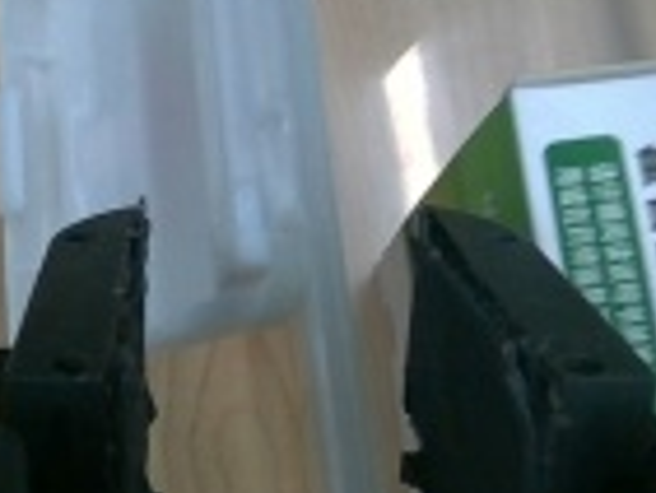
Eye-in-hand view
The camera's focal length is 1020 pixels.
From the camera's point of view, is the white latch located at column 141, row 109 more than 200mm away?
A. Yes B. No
B
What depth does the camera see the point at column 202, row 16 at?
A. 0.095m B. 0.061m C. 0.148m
A
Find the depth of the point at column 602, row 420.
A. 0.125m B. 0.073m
B
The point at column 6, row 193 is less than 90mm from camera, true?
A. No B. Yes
A
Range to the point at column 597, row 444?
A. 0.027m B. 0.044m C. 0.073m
C
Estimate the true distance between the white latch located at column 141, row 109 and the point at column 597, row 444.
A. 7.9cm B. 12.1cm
A
